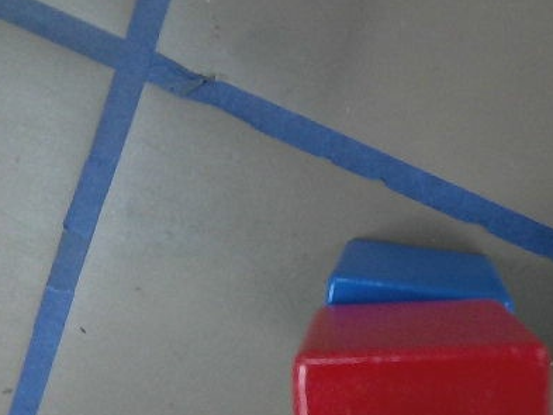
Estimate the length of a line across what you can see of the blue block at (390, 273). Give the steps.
Real size: about 4.8 cm
Edge pixels: (332, 271), (498, 277)
Apparent size = sqrt((498 - 332)^2 + (277 - 271)^2) = 166 px
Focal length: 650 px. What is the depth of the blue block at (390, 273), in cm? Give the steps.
Depth = focal length * real size / apparent size = 650 * 4.8 / 166 = 18.8 cm
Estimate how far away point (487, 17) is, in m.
0.198
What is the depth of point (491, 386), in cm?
12.7
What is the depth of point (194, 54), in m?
0.206
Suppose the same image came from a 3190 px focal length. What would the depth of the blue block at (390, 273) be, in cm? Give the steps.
Depth = focal length * real size / apparent size = 3190 * 4.8 / 166 = 92.2 cm
